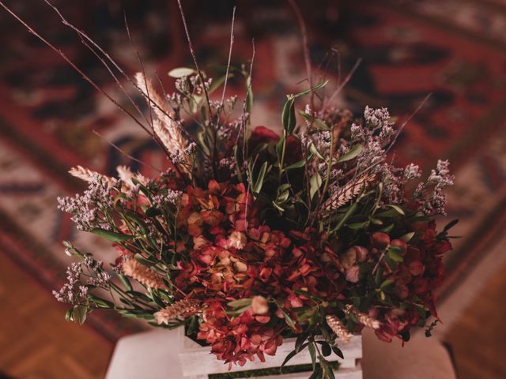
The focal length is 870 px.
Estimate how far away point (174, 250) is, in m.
0.91
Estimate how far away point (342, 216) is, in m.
0.90
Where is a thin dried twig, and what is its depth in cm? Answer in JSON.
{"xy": [229, 57], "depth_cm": 87.6}
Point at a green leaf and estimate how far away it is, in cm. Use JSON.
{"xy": [111, 235], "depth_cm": 89.0}
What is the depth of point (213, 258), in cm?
87.5
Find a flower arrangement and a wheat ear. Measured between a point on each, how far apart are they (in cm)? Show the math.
Flower arrangement: at (264, 230), depth ≈ 88.0 cm
Wheat ear: at (164, 121), depth ≈ 95.8 cm
Gap across the image ≈ 15.9 cm
Depth gap = 95.8 - 88.0 = 7.8 cm
Total distance = sqrt(gap across the image^2 + depth gap^2) = sqrt(15.9^2 + 7.8^2) = 17.7 cm
